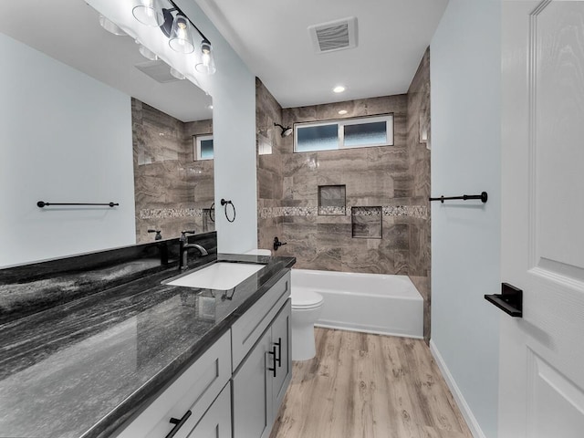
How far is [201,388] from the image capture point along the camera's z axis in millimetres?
732

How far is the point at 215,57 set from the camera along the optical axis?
202 centimetres

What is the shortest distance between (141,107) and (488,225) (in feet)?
5.93

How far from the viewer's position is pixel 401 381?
187cm

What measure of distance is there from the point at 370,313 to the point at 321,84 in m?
2.51

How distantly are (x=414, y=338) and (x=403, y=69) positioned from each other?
8.72ft

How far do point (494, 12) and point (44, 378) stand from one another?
6.58 feet

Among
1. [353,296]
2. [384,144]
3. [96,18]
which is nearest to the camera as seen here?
[96,18]

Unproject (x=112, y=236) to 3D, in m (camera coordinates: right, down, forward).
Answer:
(-0.80, 0.08, 1.17)

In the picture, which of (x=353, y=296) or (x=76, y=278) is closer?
(x=76, y=278)

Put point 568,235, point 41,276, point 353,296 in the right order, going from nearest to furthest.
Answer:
point 568,235 < point 41,276 < point 353,296

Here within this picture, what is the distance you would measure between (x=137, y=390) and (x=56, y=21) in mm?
1273

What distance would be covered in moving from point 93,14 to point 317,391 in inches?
93.1

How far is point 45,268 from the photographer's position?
0.91 m

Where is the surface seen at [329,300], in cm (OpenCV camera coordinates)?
(39, 85, 272)

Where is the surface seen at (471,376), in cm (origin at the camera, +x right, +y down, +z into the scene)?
(101, 88, 147)

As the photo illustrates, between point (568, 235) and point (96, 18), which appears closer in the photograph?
point (568, 235)

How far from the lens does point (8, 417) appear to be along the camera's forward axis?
0.43 m

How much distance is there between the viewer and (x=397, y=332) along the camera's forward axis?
2.54m

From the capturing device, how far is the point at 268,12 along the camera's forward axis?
185cm

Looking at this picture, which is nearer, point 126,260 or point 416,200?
point 126,260

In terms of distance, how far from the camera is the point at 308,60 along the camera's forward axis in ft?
8.13

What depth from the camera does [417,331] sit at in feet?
8.16
